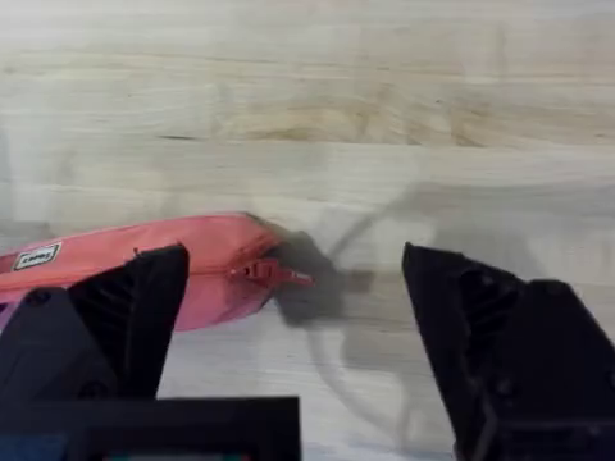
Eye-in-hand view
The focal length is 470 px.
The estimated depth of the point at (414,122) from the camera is 34.8 cm.
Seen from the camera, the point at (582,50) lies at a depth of 33.0 cm.
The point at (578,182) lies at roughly 32.8 cm from the camera.
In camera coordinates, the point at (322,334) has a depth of 35.6 cm.
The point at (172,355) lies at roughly 37.7 cm from the camera.
